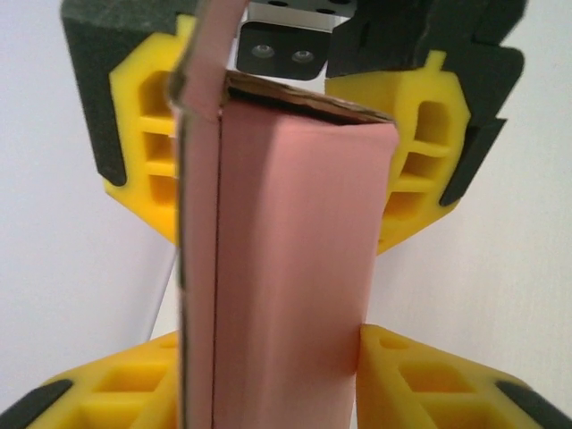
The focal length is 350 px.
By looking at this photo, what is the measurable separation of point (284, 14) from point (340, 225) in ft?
0.326

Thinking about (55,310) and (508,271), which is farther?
(55,310)

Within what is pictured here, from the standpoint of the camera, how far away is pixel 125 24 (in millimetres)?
60

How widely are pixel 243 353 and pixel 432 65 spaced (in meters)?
0.069

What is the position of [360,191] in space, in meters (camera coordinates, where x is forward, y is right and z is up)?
(0.073, 0.016, 0.005)

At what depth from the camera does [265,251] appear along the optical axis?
0.065 metres

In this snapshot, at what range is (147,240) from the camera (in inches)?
20.91

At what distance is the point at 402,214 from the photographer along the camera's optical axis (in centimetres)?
9.6

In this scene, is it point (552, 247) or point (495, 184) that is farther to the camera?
point (495, 184)

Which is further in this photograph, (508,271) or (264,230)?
(508,271)

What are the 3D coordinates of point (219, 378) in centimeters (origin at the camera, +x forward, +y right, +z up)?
(6.7, -1.2, -3.2)

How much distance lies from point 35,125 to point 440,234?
47.0 centimetres

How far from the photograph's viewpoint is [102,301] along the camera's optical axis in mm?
497

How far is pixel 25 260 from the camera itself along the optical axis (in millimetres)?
433

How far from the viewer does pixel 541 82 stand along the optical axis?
8.51 inches

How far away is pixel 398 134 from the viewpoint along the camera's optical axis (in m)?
0.073

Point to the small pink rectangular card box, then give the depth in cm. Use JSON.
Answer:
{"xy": [286, 269], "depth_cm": 6.7}
